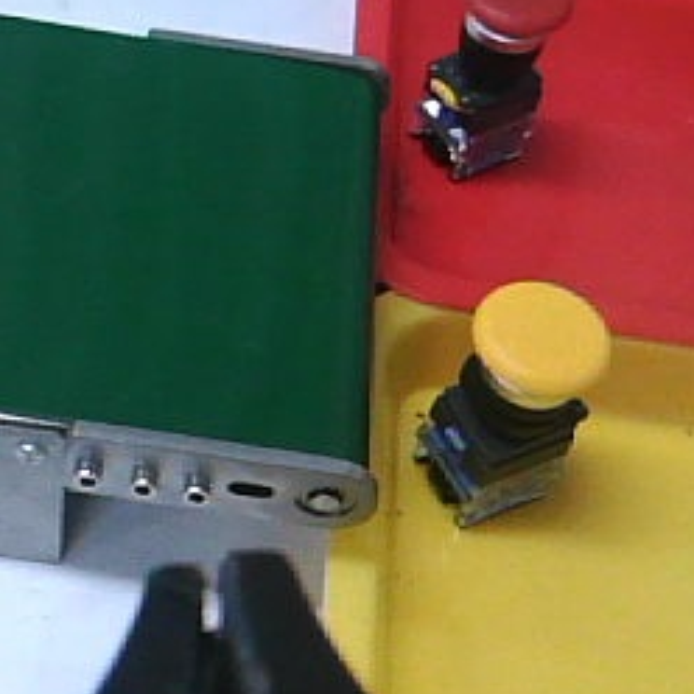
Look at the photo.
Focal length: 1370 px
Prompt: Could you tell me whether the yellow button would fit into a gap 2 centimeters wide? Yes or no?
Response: no

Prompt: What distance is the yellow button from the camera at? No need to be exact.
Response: about 37 centimeters

